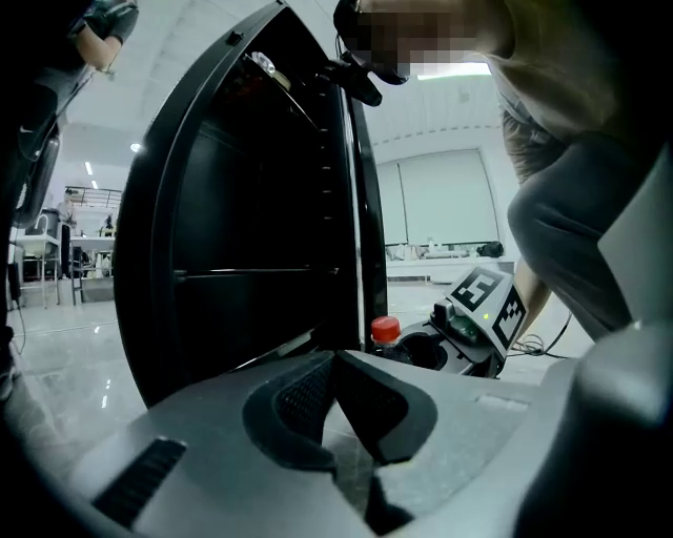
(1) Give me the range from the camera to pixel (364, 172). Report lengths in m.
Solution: 0.35m
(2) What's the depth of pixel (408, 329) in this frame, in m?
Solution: 0.21m
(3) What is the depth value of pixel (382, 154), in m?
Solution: 3.06m
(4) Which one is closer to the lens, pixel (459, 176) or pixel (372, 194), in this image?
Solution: Pixel (372, 194)
